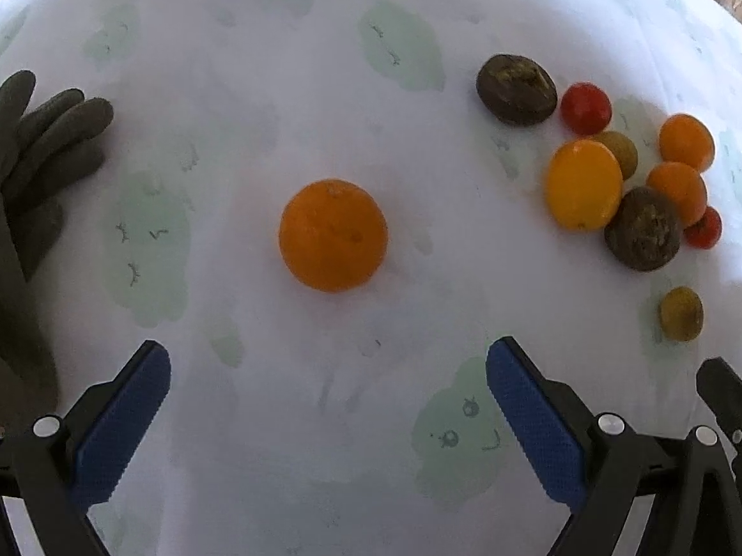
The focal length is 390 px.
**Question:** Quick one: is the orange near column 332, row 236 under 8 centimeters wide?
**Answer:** yes

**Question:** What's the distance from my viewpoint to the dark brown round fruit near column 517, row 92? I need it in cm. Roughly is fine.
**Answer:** 16 centimeters or so.

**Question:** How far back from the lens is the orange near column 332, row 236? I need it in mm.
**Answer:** About 127 millimeters.

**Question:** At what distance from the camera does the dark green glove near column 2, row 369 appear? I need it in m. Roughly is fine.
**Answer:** Roughly 0.11 meters.

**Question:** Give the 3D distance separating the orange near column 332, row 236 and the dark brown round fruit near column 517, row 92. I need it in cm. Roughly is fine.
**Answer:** It's about 12 centimeters.

